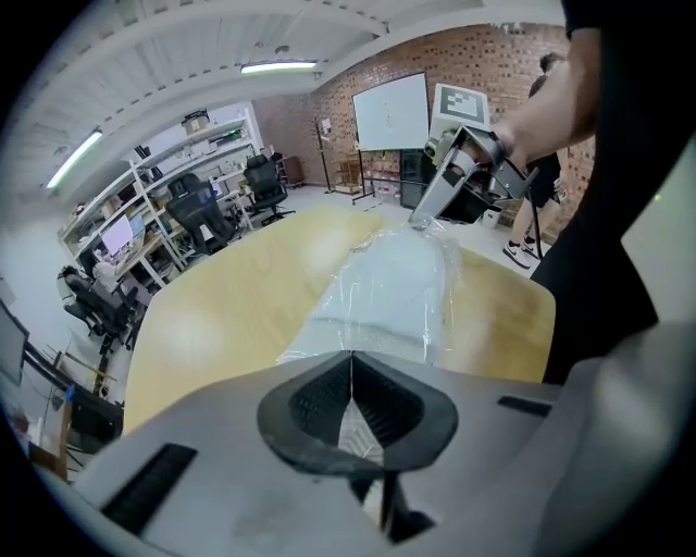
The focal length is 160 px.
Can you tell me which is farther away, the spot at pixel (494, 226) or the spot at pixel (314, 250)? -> The spot at pixel (494, 226)
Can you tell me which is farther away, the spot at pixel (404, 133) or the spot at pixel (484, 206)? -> The spot at pixel (404, 133)
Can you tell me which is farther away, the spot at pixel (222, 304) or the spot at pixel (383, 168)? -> The spot at pixel (383, 168)
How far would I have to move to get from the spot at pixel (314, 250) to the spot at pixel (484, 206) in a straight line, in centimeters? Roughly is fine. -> About 27cm
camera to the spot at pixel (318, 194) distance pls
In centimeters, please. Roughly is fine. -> About 367cm
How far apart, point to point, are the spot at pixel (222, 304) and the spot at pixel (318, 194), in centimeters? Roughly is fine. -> About 399cm
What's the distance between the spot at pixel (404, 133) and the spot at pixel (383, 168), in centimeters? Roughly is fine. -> About 64cm
